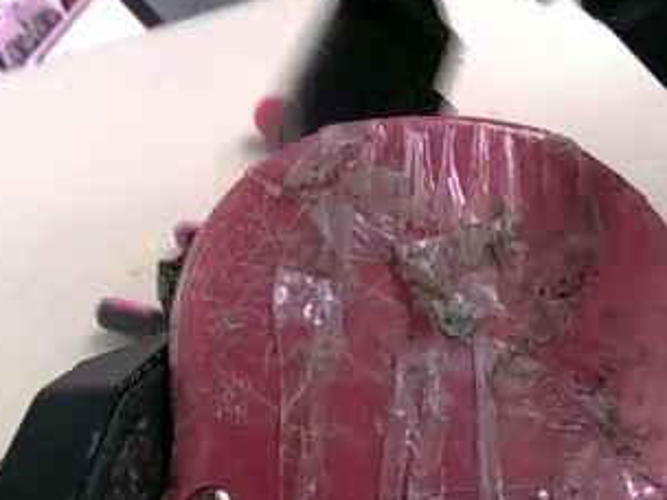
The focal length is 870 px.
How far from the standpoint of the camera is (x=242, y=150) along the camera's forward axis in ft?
1.49

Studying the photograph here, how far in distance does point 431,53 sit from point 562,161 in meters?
0.07

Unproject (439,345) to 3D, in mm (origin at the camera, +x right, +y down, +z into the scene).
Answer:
(11, 10, 89)

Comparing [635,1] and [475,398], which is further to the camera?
[635,1]

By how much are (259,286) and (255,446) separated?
0.057 ft

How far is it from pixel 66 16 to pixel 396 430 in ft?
3.09

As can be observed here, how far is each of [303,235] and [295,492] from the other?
28 millimetres

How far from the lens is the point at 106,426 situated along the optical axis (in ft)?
0.25

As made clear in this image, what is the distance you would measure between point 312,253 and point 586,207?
0.103 ft

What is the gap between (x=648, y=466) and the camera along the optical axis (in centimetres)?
8.2

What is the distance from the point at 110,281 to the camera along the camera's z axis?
394mm

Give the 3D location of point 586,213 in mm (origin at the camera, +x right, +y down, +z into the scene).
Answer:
(29, -4, 96)

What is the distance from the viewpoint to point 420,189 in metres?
0.10

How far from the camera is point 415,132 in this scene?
10.1cm

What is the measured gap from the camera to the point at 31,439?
0.243 feet

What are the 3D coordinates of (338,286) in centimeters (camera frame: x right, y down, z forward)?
(0.1, 0.4, 9.3)

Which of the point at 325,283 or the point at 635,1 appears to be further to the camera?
the point at 635,1

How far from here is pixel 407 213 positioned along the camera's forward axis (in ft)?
0.32

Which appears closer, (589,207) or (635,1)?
(589,207)

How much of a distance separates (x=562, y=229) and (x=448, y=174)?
1.4cm

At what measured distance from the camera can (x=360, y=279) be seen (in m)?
0.09
